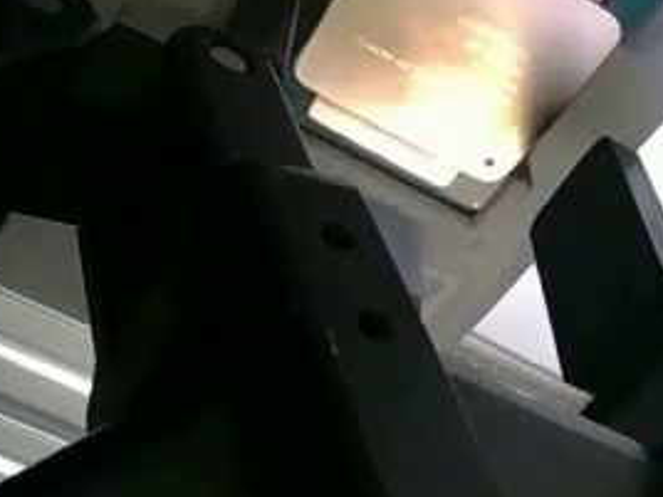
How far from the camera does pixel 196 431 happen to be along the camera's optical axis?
0.08 m

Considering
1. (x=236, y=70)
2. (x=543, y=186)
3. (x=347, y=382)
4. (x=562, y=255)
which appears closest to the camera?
(x=347, y=382)

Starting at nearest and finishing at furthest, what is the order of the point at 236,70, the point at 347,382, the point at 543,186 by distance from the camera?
the point at 347,382, the point at 236,70, the point at 543,186

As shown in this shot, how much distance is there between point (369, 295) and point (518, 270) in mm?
121

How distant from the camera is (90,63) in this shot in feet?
0.35

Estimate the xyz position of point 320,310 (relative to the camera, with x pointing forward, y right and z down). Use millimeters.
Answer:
(77, -1, 5)

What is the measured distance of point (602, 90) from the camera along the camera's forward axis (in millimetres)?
167

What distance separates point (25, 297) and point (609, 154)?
13.4cm

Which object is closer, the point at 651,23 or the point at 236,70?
the point at 236,70

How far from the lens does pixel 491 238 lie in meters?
0.19

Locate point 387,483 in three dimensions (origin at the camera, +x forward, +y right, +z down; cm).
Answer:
(6.6, 0.4, 1.5)

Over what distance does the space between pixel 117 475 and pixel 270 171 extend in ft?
0.10

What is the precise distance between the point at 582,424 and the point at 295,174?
3.6cm

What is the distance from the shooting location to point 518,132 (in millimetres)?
160

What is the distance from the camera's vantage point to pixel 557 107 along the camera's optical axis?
157mm

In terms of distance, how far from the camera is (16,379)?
23.9 centimetres

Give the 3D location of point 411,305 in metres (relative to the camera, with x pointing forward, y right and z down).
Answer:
(0.085, 0.007, 0.005)

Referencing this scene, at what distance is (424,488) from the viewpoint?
0.07m

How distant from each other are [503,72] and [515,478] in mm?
86

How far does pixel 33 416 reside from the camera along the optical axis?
0.25m

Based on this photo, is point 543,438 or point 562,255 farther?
point 562,255

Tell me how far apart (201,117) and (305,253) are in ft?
0.08
